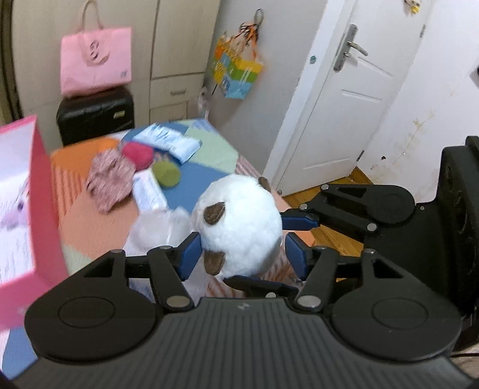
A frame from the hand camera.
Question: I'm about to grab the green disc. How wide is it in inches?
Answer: Around 1.6 inches.

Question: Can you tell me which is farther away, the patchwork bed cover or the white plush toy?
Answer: The patchwork bed cover.

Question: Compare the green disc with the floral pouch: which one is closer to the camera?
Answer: The floral pouch.

